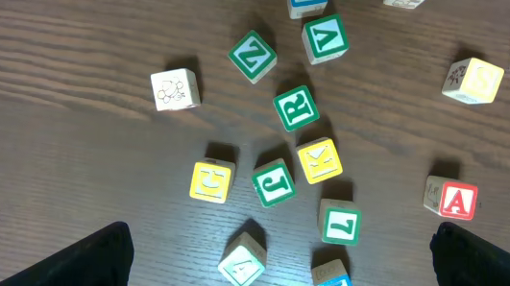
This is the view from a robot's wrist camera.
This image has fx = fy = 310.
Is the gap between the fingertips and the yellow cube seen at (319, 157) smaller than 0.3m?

Yes.

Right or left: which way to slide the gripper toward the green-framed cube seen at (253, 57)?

Pretty sure it's left.

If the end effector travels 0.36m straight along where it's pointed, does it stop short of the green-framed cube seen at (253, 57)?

No.

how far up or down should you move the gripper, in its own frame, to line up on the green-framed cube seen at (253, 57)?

Jog 0.015m up.

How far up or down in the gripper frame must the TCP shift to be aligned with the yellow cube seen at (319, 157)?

Shift 0.060m down.

